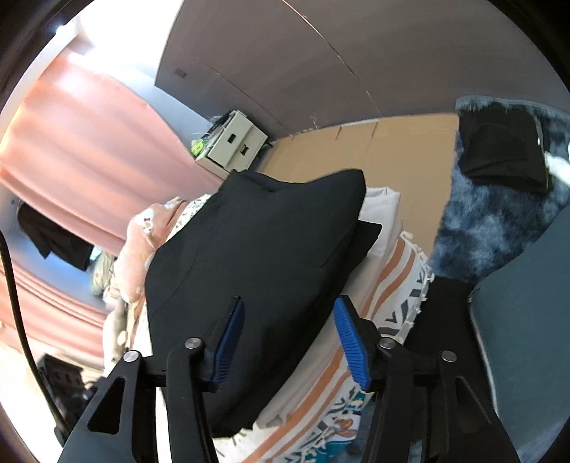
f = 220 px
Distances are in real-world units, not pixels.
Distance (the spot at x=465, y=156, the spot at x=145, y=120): 186.6 centimetres
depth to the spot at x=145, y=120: 117.1 centimetres
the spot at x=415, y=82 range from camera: 54.2 centimetres
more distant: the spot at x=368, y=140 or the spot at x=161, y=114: the spot at x=161, y=114
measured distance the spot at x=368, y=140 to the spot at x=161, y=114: 158.0 centimetres
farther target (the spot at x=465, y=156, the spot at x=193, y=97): the spot at x=193, y=97
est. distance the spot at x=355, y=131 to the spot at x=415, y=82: 41.3 centimetres
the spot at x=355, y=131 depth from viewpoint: 92.4 centimetres
